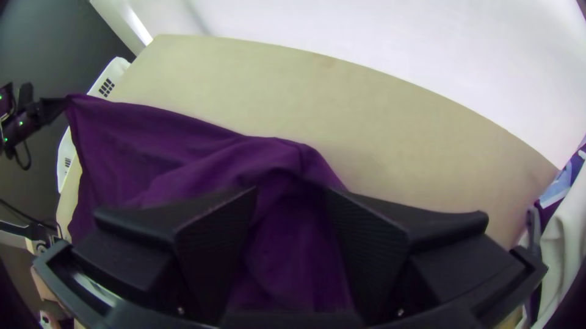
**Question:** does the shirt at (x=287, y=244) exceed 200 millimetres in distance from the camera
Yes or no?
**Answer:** No.

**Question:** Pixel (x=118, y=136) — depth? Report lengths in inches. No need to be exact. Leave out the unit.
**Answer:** 9

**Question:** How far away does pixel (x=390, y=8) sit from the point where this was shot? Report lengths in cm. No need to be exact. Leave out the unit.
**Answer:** 22

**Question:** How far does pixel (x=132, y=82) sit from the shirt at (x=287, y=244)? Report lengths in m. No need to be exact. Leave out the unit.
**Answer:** 0.54

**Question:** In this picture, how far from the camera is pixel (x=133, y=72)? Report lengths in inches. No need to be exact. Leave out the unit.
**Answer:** 17

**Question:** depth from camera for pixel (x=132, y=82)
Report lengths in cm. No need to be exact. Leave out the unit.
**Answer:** 41

